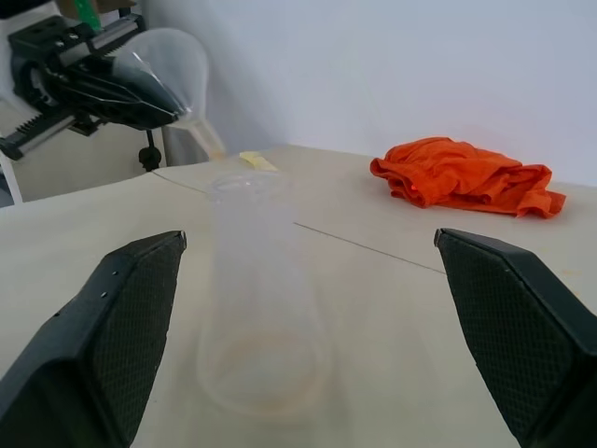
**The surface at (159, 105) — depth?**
Approx. 0.203 m

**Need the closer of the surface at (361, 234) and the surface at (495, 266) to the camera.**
The surface at (495, 266)

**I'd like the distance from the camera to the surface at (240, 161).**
Approx. 0.830 m

